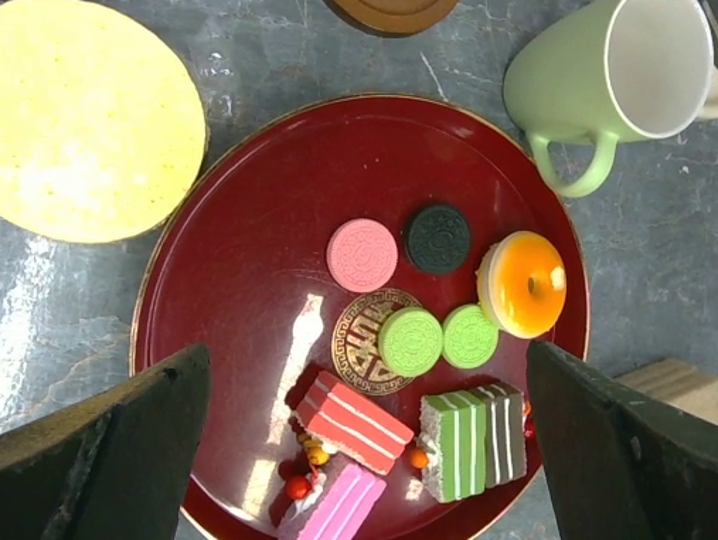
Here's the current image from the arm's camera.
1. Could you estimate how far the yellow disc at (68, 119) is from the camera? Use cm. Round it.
25 cm or so.
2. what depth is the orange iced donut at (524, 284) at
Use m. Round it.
Its depth is about 0.36 m.
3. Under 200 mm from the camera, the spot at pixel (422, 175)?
No
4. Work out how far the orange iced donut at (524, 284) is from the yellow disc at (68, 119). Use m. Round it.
Close to 0.27 m.
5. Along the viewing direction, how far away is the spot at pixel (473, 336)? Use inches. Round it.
Its depth is about 15 in.
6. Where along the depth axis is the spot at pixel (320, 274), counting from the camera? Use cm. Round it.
The depth is 34 cm.
